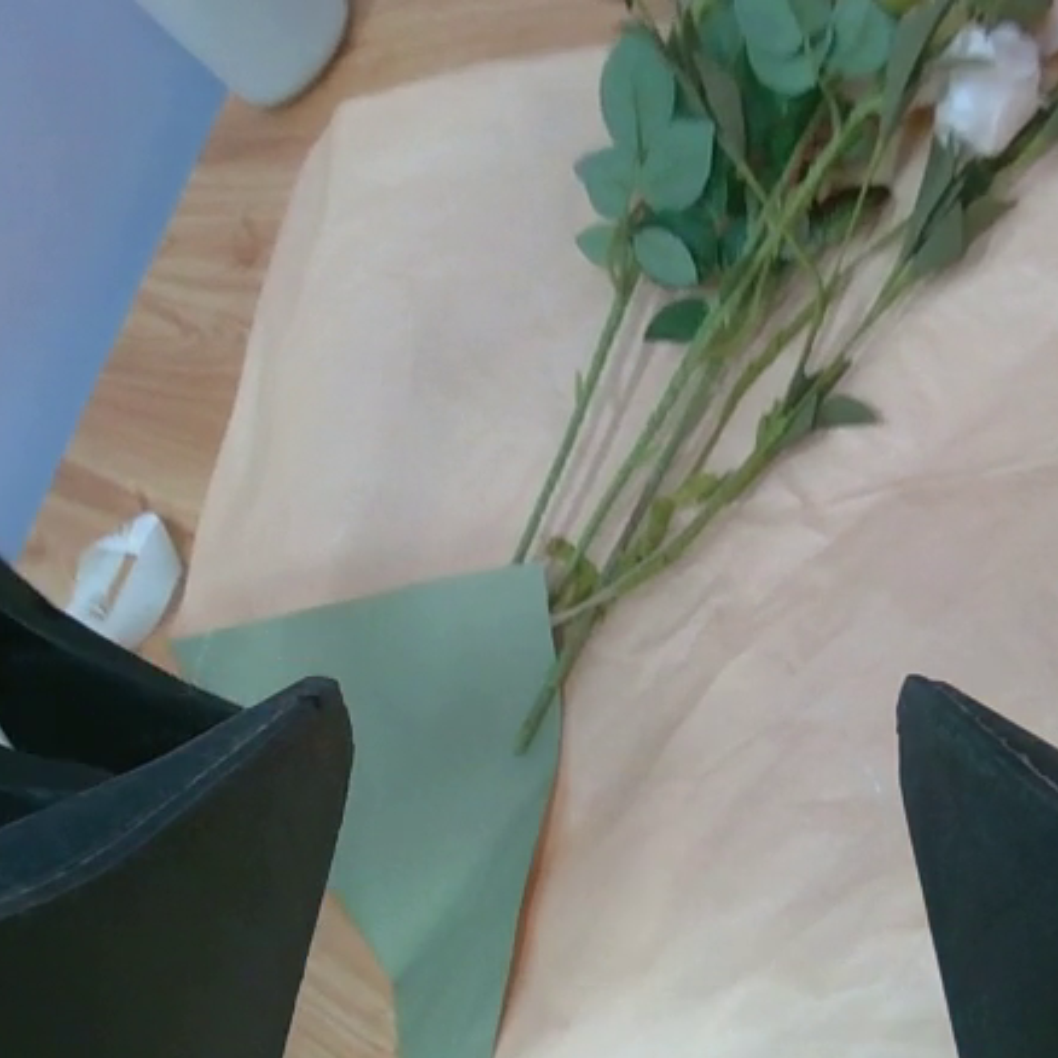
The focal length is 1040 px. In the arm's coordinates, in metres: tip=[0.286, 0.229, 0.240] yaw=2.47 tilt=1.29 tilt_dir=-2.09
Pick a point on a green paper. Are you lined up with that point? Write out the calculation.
Green paper: pixel (433, 650)
Where the gripper would land if it went straight down: (961, 853)
Error right in the image ≈ -0.224 m
Error up in the image ≈ 0.103 m
Image right, in the arm's axes = (cos(yaw), sin(yaw)) = (cos(2.47), sin(2.47)) = (-0.783, 0.622)
Image up, in the arm's axes = (-sin(yaw), cos(yaw)) = (-0.622, -0.783)
Move = error right × image right + error up × image up = -0.224 × (-0.783, 0.622) + 0.103 × (-0.622, -0.783) = (0.111, -0.220) m
New position = tip + move = (0.286, 0.229) + (0.111, -0.220) = (0.397, 0.009) m
Length of the move = √(0.111² + (-0.220)²) = 0.246 m
Lined up (within 0.02 m)? 0.246 ≥ 0.02, so no
